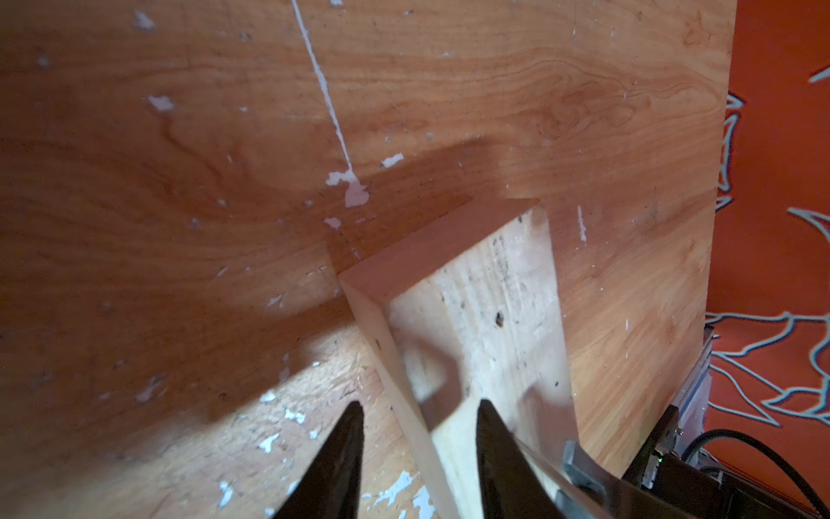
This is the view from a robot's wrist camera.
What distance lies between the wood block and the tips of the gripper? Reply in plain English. Estimated at 3.8 centimetres.
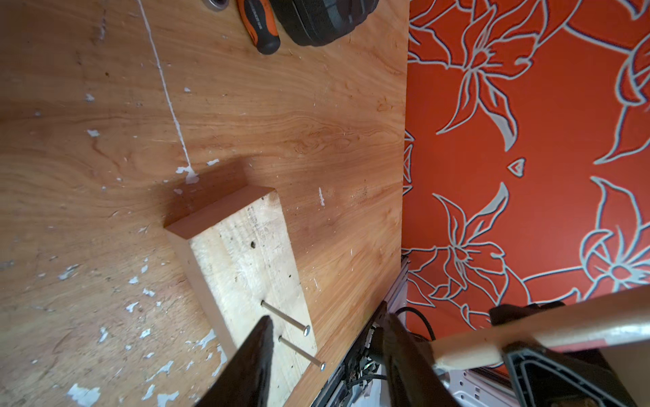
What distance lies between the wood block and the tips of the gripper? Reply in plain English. Estimated at 10.4 centimetres.
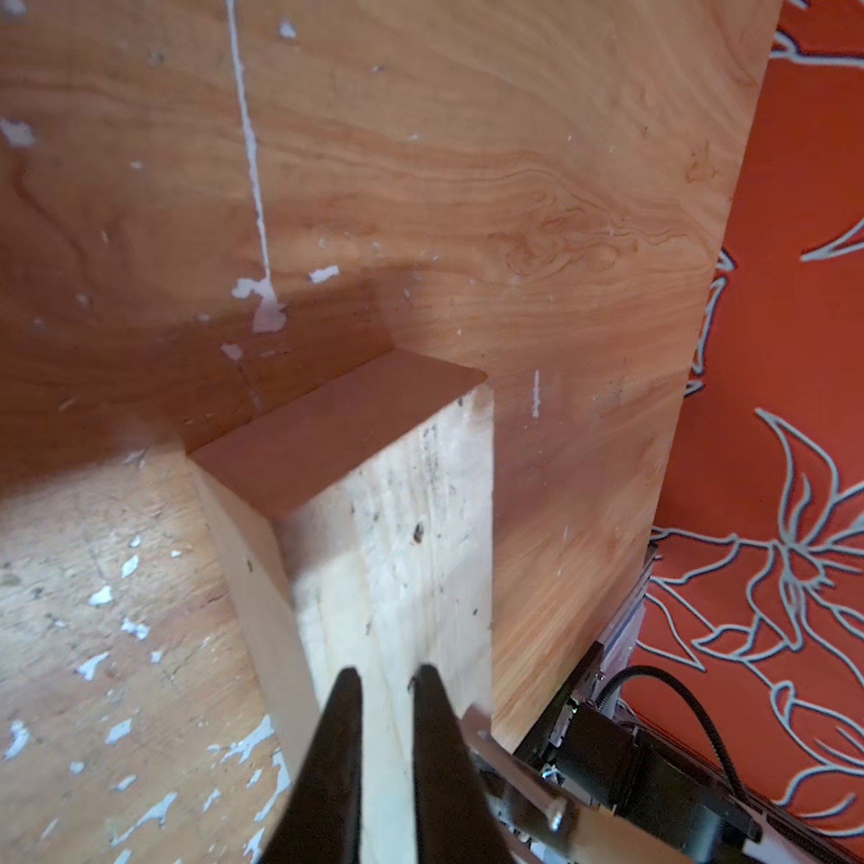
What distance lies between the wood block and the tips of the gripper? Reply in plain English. Estimated at 3.9 centimetres.
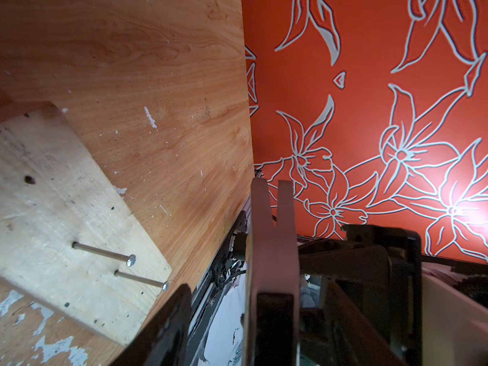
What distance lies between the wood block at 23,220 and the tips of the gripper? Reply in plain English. Estimated at 14.4 centimetres.
